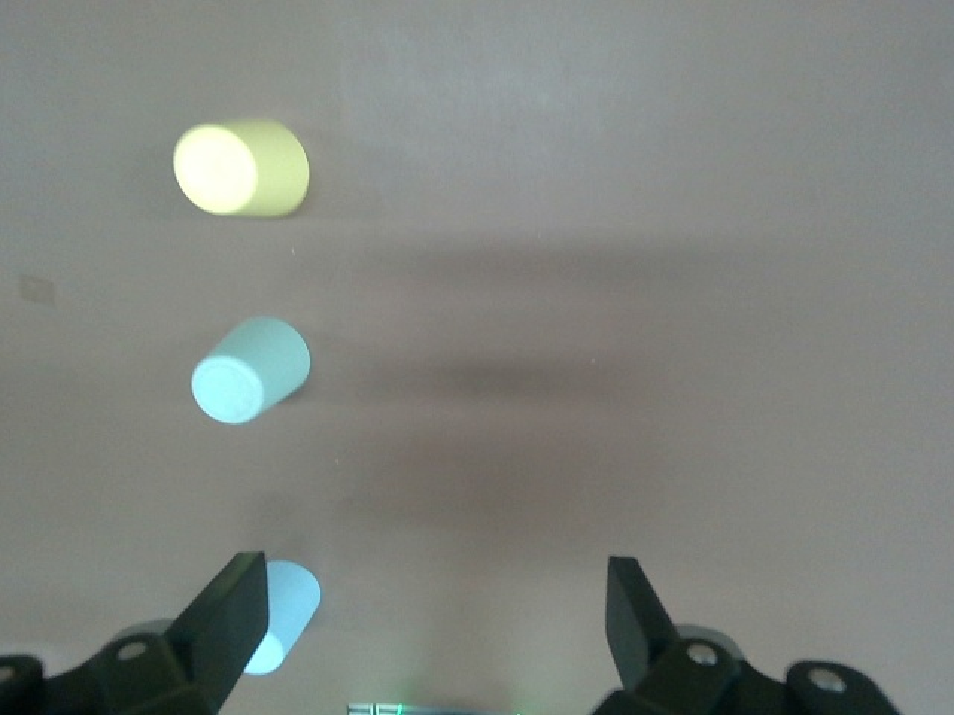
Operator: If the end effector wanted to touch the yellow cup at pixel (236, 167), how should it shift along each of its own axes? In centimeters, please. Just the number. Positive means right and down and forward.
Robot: -15.0, -16.2, +24.2
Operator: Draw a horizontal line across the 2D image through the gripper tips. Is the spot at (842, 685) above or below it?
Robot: below
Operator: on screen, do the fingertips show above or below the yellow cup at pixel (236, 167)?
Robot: below
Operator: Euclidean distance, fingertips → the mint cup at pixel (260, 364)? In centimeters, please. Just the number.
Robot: 32.7
